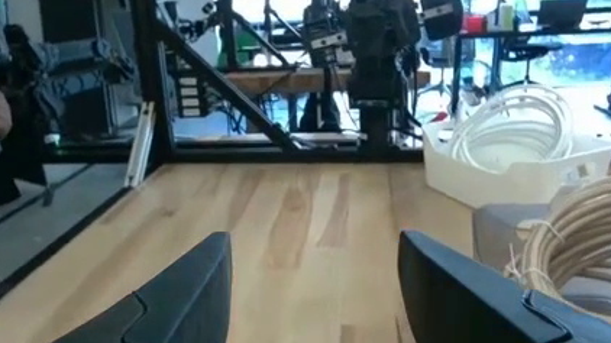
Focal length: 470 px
<question>nearer the camera? point (448, 3) or point (216, 175)
[a] point (448, 3) [b] point (216, 175)</question>
<answer>a</answer>
<question>Which of these two is further from the camera: point (482, 198), point (104, 280)?
[a] point (104, 280) [b] point (482, 198)</question>
<answer>b</answer>
<question>Can you estimate how far point (216, 175) is from point (448, 3)?
[a] 16.1 in [b] 24.2 in</question>
<answer>a</answer>
